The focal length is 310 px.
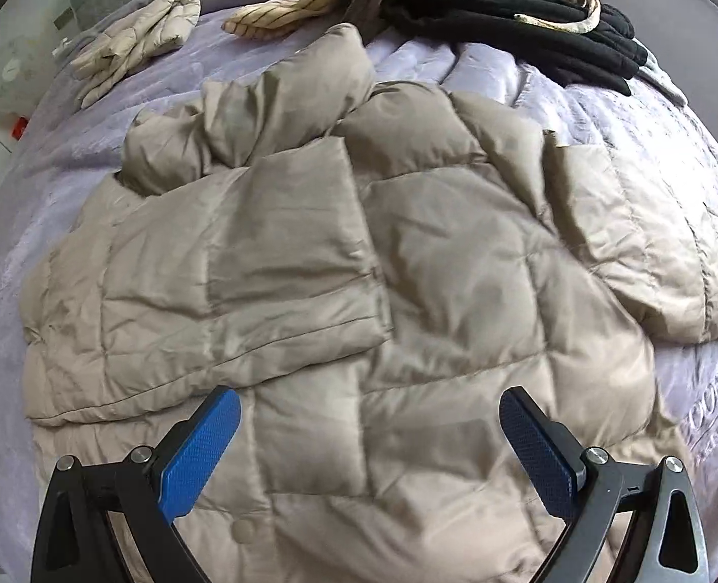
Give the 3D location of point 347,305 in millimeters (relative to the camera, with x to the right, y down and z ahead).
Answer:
(-6, 7, 169)

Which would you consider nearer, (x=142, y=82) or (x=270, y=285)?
(x=270, y=285)

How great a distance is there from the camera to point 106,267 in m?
0.182

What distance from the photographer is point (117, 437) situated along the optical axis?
0.157 meters

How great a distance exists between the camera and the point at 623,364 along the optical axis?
0.142 metres

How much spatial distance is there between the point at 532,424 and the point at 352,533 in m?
0.127

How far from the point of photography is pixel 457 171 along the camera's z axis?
0.192 metres

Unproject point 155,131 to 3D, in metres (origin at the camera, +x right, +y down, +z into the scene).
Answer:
(-0.177, -0.139, 0.205)

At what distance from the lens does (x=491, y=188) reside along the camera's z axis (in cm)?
18.4

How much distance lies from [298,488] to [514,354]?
0.140 metres

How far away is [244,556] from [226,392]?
13.8 cm

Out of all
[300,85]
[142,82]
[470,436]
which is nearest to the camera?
[470,436]

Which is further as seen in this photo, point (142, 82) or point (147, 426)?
point (142, 82)

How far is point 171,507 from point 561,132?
0.394 meters

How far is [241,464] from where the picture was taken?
150mm

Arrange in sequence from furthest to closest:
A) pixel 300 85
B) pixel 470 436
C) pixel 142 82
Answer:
pixel 142 82 → pixel 300 85 → pixel 470 436

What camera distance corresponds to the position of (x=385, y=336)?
16.6 centimetres

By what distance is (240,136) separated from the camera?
19.9 centimetres

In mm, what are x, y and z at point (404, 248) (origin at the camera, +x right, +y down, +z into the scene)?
(27, -25, 184)

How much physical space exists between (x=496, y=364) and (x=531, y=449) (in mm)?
81

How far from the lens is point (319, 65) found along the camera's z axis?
0.615 feet

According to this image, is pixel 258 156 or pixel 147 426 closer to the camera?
pixel 147 426

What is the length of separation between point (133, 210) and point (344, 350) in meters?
0.202
